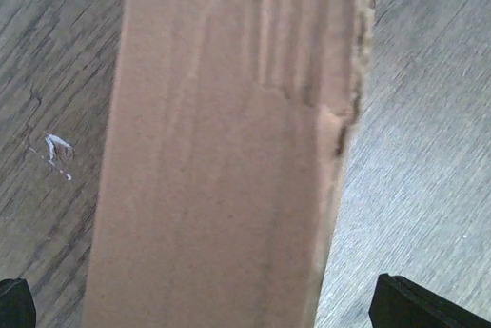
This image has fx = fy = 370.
[INFO] alignment offset from the gripper axis to the box seen at (225, 170): Right 0.4 centimetres; up 4.5 centimetres.
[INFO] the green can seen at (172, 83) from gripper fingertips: Green can not visible.
